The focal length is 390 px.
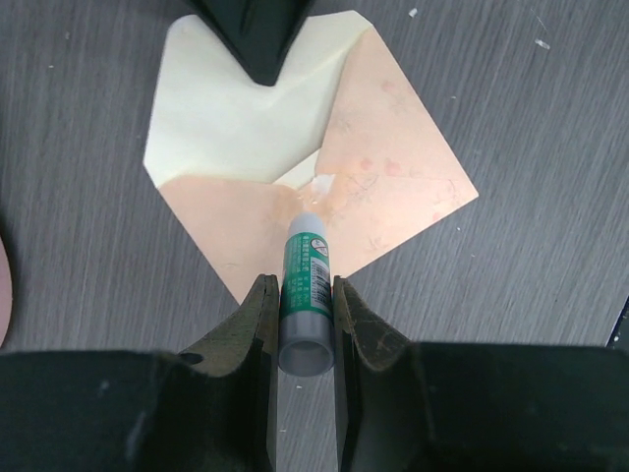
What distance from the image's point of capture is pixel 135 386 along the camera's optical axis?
0.113ft

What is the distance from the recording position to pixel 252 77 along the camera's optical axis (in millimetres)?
207

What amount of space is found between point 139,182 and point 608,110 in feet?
0.919

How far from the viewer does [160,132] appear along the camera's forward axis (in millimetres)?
238

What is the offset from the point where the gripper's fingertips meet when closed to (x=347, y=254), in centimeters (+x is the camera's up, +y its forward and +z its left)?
(0.8, 8.8, -2.3)

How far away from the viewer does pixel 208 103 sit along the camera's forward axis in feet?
0.761

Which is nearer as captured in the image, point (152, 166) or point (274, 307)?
point (274, 307)

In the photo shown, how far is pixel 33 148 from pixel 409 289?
258mm

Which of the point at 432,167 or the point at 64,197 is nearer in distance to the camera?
the point at 432,167

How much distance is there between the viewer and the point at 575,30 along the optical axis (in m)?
0.209

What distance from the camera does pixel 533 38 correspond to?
0.693 feet

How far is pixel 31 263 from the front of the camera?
26.0cm

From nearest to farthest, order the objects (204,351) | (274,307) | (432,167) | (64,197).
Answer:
1. (204,351)
2. (274,307)
3. (432,167)
4. (64,197)

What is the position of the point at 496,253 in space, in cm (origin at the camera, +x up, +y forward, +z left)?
(-0.9, 23.0, -10.9)

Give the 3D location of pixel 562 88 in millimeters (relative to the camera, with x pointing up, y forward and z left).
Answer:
(83, 213, -138)

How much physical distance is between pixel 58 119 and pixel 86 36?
54 mm

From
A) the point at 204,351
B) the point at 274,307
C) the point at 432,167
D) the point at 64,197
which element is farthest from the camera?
the point at 64,197

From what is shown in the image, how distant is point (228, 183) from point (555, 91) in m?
0.196

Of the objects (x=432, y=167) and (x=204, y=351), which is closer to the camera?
(x=204, y=351)

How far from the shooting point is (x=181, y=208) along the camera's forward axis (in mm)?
243

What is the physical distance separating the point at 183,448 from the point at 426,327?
0.214m

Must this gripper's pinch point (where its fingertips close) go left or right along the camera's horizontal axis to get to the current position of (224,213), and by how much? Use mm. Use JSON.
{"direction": "left", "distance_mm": 53}

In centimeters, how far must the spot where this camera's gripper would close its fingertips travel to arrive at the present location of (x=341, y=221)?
9.2

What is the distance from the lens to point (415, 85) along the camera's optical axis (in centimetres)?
22.0

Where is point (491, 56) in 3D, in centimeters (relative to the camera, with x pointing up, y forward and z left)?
(10.2, 21.4, -9.9)

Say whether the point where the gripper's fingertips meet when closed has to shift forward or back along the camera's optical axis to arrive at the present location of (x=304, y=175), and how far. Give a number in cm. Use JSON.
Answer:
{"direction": "forward", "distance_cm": 8.3}

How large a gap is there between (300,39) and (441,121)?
0.094 metres
